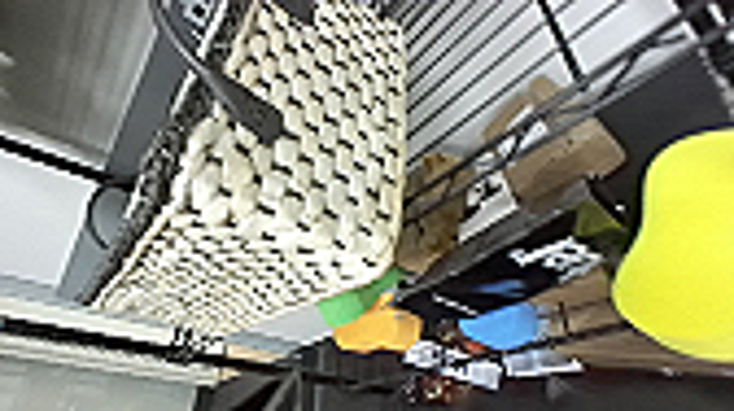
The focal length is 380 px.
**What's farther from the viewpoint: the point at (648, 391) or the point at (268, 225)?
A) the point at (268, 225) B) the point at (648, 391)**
B

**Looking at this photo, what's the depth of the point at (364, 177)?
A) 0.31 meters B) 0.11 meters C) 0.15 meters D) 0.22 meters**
A

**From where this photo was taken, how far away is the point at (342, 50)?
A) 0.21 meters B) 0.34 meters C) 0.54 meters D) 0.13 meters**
B

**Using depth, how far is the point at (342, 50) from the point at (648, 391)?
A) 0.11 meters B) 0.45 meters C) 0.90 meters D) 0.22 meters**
C

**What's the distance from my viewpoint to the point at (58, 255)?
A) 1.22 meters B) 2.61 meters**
A

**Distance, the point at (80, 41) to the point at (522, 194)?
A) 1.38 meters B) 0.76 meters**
B

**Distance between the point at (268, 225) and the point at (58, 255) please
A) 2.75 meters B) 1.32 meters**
B

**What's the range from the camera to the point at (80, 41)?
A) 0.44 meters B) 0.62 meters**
B

